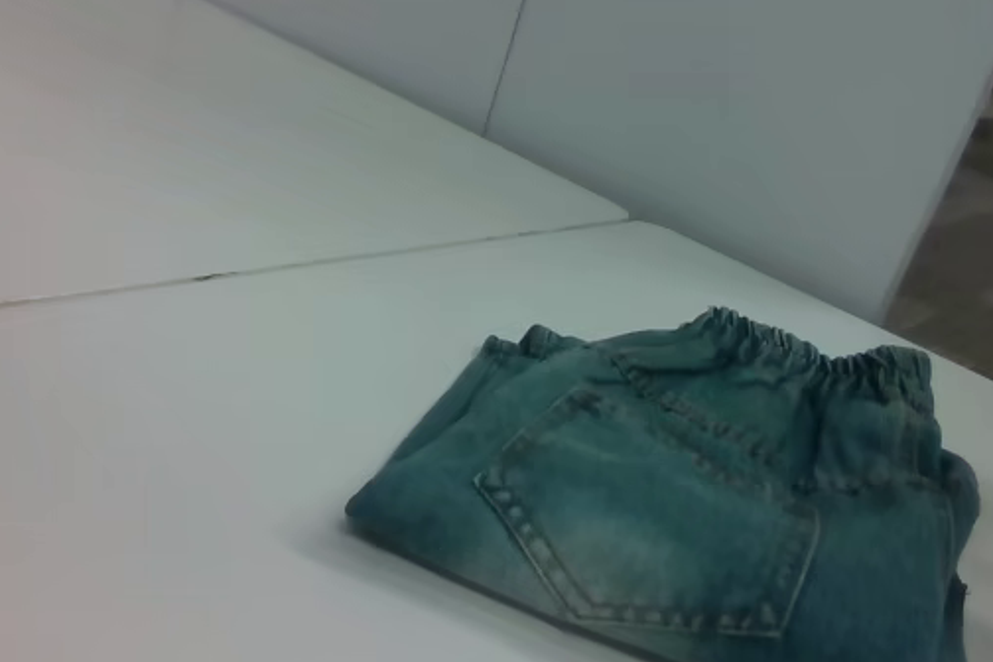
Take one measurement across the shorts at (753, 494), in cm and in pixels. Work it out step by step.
Actual size ~ 24.0 cm
Endpoints: (460, 376), (959, 577)
Apparent size = sqrt((959 - 460)**2 + (577 - 376)**2) = 538 px
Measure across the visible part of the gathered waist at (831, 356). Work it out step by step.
Actual size ~ 11.4 cm
Endpoints: (696, 320), (928, 382)
Apparent size = sqrt((928 - 696)**2 + (382 - 320)**2) = 240 px
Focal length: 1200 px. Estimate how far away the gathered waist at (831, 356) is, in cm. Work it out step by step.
Depth = focal length * actual size / apparent size = 1200 * 11.4 / 240 = 57.0 cm
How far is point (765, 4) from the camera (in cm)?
95.0
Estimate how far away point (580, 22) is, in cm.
104.2
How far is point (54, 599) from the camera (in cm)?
36.2
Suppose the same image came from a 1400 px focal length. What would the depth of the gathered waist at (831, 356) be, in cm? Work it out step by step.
Depth = focal length * actual size / apparent size = 1400 * 11.4 / 240 = 66.5 cm
